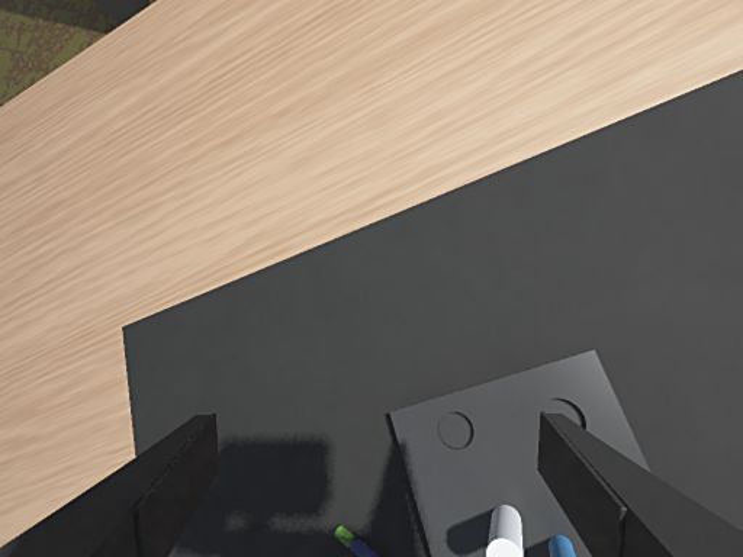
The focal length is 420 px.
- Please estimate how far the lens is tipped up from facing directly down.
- about 22 degrees
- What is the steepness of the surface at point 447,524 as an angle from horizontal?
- about 0 degrees
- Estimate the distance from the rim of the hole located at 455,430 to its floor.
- about 0.2 inches
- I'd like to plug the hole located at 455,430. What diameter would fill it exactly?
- about 0.8 inches
